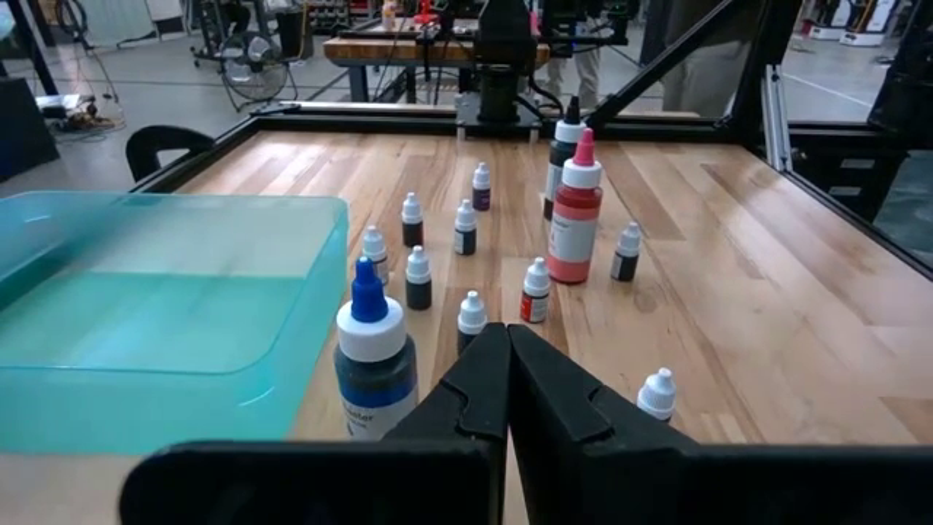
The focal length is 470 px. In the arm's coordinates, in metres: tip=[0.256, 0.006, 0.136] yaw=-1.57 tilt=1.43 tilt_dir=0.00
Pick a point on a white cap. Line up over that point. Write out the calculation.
White cap: pixel (659, 391)
Spot straight below the gripper: below the image
Error right in the image ≈ 0.084 m
Error up in the image ≈ 0.090 m
Image right, in the arm's axes = (cos(yaw), sin(yaw)) = (cos(-1.57), sin(-1.57)) = (0.001, -1.000)
Image up, in the arm's axes = (-sin(yaw), cos(yaw)) = (1.000, 0.001)
Move = error right × image right + error up × image up = 0.084 × (0.001, -1.000) + 0.090 × (1.000, 0.001) = (0.090, -0.084) m
New position = tip + move = (0.256, 0.006) + (0.090, -0.084) = (0.346, -0.078) m
Distance to move = √(0.090² + (-0.084)²) = 0.123 m
Lined up before moving (within 0.02 m)? 0.123 ≥ 0.02, so no
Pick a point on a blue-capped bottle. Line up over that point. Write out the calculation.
Blue-capped bottle: pixel (373, 356)
Spot straight below the gripper: below the image
Error right in the image ≈ -0.048 m
Error up in the image ≈ 0.059 m
Image right, in the arm's axes = (cos(yaw), sin(yaw)) = (cos(-1.57), sin(-1.57)) = (0.001, -1.000)
Image up, in the arm's axes = (-sin(yaw), cos(yaw)) = (1.000, 0.001)
Move = error right × image right + error up × image up = -0.048 × (0.001, -1.000) + 0.059 × (1.000, 0.001) = (0.059, 0.048) m
New position = tip + move = (0.256, 0.006) + (0.059, 0.048) = (0.315, 0.054) m
Distance to move = √(0.059² + 0.048²) = 0.076 m
Lined up before moving (within 0.02 m)? 0.076 ≥ 0.02, so no
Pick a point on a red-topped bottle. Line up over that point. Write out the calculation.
Red-topped bottle: pixel (578, 197)
Spot straight below the gripper: below the image
Error right in the image ≈ 0.069 m
Error up in the image ≈ 0.241 m
Image right, in the arm's axes = (cos(yaw), sin(yaw)) = (cos(-1.57), sin(-1.57)) = (0.001, -1.000)
Image up, in the arm's axes = (-sin(yaw), cos(yaw)) = (1.000, 0.001)
Move = error right × image right + error up × image up = 0.069 × (0.001, -1.000) + 0.241 × (1.000, 0.001) = (0.241, -0.069) m
New position = tip + move = (0.256, 0.006) + (0.241, -0.069) = (0.497, -0.063) m
Distance to move = √(0.241² + (-0.069)²) = 0.251 m
Lined up before moving (within 0.02 m)? 0.251 ≥ 0.02, so no
